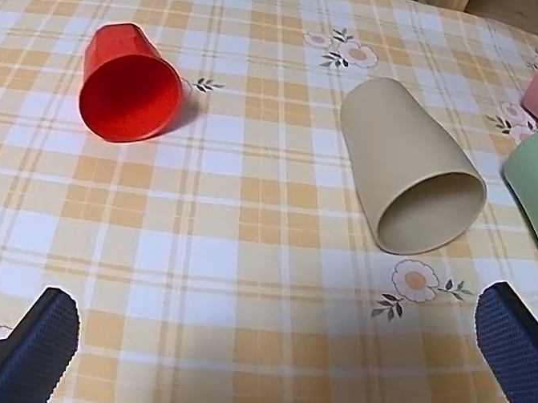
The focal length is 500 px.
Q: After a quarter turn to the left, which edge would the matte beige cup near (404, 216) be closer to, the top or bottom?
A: Top.
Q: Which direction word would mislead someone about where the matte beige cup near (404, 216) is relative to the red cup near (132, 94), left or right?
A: Left.
